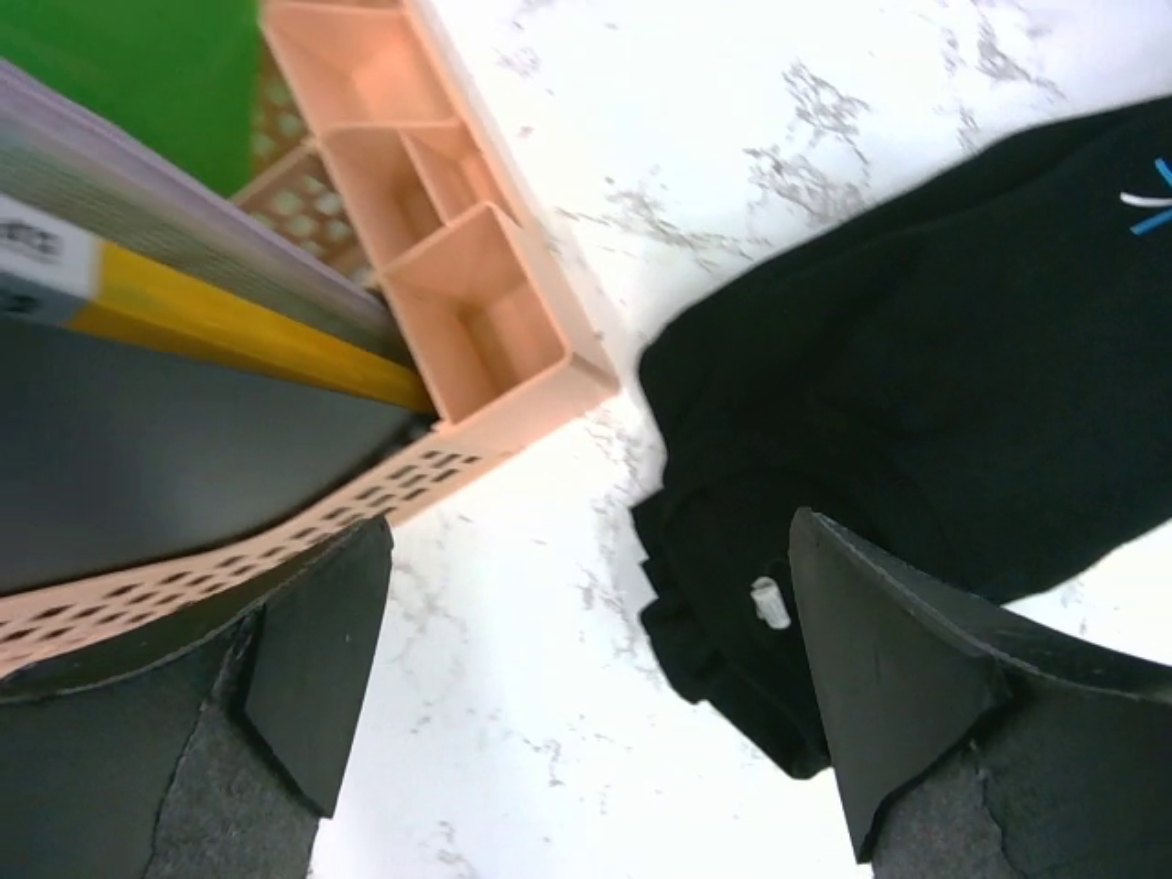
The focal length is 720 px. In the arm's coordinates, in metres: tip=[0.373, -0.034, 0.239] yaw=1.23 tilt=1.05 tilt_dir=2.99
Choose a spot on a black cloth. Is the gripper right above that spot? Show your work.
Black cloth: at (942, 376)
Going straight down, the gripper lands at: (722, 535)
Error right in the picture ≈ 0.091 m
Error up in the picture ≈ 0.063 m
Picture right, in the arm's axes = (cos(yaw), sin(yaw)) = (cos(1.23), sin(1.23)) = (0.334, 0.942)
Picture up, in the arm's axes = (-sin(yaw), cos(yaw)) = (-0.942, 0.334)
Move = error right × picture right + error up × picture up = 0.091 × (0.334, 0.942) + 0.063 × (-0.942, 0.334) = (-0.029, 0.107) m
Target = tip + move = (0.373, -0.034) + (-0.029, 0.107) = (0.344, 0.073) m
Distance to move = √((-0.029)² + 0.107²) = 0.111 m
Lined up (within 0.02 m)? 0.111 ≥ 0.02, so no
